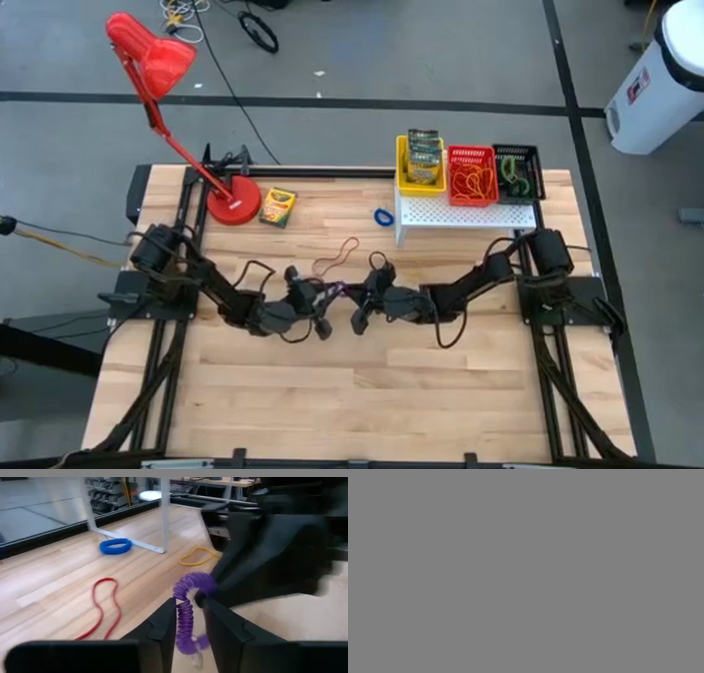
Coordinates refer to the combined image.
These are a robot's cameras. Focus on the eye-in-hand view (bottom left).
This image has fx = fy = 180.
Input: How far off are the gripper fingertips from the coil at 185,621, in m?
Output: 0.010 metres.
